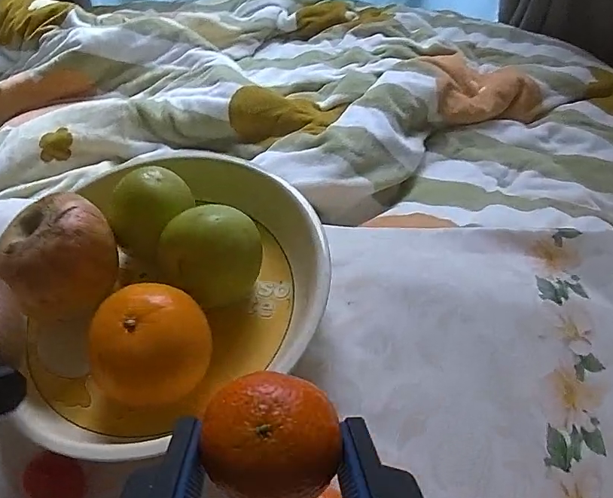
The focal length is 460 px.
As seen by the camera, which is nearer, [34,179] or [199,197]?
[199,197]

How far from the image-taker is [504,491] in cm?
17.7

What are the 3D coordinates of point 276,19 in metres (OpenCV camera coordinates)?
(-0.056, -0.518, 0.946)

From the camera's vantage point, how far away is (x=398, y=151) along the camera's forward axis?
0.595 metres

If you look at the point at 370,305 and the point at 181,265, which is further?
the point at 370,305

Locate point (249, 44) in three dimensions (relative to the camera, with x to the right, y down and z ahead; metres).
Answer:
(-0.113, -0.443, 0.920)

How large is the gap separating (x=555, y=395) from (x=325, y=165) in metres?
0.371

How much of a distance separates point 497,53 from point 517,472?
92.3cm

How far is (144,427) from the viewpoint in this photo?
0.198 meters

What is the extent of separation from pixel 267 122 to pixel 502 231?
0.433 m

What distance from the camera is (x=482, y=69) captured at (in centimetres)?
79.5

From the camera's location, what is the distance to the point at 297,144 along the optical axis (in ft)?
1.859

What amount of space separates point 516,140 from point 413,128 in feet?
0.604

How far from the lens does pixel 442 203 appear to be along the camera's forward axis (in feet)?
1.848

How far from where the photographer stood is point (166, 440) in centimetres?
16.5

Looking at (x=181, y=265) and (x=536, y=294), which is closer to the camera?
(x=181, y=265)

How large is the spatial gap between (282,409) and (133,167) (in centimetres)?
24.0

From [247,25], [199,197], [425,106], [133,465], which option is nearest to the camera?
[133,465]

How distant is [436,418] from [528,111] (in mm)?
678

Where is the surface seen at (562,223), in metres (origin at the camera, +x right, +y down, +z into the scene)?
(0.295, -0.038, 0.475)

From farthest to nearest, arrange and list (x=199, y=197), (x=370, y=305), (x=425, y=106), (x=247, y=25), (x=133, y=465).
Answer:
(x=247, y=25)
(x=425, y=106)
(x=199, y=197)
(x=370, y=305)
(x=133, y=465)

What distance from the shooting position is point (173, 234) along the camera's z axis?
22.3 centimetres

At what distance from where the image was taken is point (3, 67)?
2.825ft
